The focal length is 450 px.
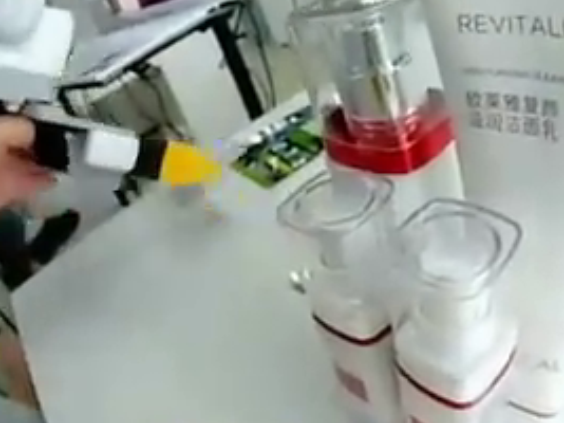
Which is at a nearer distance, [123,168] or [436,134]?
[436,134]

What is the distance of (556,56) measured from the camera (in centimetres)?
7.5

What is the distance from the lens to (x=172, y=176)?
0.289m

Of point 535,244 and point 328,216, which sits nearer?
point 535,244

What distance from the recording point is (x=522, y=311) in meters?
0.111

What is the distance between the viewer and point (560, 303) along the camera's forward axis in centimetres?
10.1

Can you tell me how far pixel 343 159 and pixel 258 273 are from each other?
17.3cm

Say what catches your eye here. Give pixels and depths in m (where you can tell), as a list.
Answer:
- clear pump bottle [377, 89]
- tall white tube [543, 102]: 0.082 m

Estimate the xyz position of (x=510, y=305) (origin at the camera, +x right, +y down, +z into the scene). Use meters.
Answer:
(0.062, 0.024, 0.108)

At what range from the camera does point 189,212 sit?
0.397 metres

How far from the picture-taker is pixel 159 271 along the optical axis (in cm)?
33.8

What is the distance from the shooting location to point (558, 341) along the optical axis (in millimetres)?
107

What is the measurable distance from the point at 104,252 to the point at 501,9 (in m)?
0.386

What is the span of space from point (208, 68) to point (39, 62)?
177.3cm

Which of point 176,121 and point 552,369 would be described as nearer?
point 552,369

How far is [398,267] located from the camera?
9.6cm

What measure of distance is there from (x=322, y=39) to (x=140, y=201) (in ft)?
1.211

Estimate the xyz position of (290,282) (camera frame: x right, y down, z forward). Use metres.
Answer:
(0.006, 0.045, 0.281)
